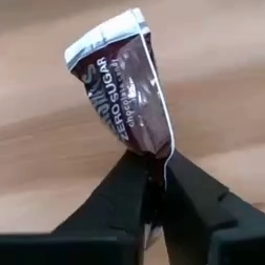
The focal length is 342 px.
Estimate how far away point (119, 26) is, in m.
0.10
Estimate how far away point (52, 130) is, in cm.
14.9
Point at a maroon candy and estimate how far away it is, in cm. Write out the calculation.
Pixel: (126, 94)
Edges: (97, 26), (163, 158)
Apparent span = sqrt((163 - 97)**2 + (158 - 26)**2) = 148 px
Real span ~ 4.4 cm
Depth = focal length * real span / apparent span = 342 * 4.4 / 148 = 10.2 cm
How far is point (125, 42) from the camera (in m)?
0.10
